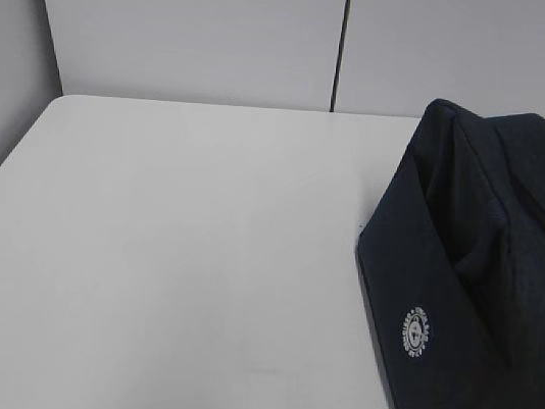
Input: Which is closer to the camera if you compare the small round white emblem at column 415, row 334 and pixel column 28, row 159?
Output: The small round white emblem at column 415, row 334
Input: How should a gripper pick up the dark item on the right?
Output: Pinch a raised fold of the fabric and lift it gently.
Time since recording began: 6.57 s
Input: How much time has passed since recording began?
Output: 6.57 s
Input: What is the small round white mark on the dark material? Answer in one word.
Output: Logo
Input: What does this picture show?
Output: A dark navy fabric item with a round white emblem sits at the right side of a mostly empty white table, with pale grey panels behind it.
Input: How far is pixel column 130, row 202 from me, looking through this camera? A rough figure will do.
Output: 48 centimetres
